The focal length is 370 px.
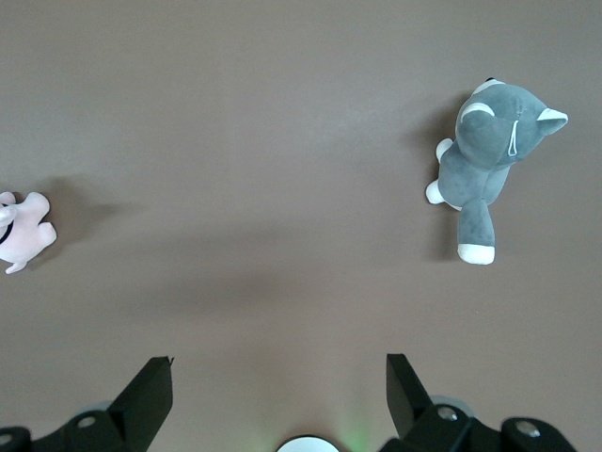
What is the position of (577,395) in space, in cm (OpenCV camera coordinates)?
(52.8, 32.3, 69.7)

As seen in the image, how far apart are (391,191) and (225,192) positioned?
289 mm

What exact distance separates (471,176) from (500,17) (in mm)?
276

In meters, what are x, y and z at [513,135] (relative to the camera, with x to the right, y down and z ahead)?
(0.273, -0.120, 0.470)

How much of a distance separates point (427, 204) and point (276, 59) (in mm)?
355

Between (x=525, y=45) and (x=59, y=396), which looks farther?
(x=59, y=396)

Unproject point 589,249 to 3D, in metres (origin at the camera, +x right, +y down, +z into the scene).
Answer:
(0.513, 0.039, 0.646)

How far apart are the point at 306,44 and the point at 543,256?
556mm

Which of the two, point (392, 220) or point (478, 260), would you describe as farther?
point (392, 220)

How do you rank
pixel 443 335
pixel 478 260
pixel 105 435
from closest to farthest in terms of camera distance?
pixel 105 435, pixel 478 260, pixel 443 335

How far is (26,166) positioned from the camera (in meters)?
0.628

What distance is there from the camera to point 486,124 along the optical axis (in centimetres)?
47.0

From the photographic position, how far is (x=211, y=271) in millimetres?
660

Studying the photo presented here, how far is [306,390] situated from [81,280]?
1.537ft

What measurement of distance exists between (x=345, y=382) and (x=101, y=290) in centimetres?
49.0

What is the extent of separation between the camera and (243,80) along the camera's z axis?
602 millimetres

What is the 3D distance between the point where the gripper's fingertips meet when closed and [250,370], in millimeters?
577

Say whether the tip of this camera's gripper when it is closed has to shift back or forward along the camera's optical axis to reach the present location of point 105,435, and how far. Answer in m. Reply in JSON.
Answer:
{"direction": "back", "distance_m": 0.066}

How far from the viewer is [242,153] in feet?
2.042

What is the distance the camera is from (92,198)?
2.093 feet

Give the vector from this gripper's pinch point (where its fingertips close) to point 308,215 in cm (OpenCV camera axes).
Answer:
(2.1, -8.1, 47.7)

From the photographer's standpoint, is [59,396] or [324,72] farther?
[59,396]

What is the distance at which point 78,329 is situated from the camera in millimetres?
681

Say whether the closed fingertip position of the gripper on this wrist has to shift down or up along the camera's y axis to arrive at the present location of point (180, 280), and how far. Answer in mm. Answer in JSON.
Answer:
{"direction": "down", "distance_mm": 36}

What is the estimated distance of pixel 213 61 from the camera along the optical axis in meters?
0.597

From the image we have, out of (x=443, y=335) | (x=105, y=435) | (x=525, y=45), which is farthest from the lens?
(x=443, y=335)

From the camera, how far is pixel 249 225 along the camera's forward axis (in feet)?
2.115
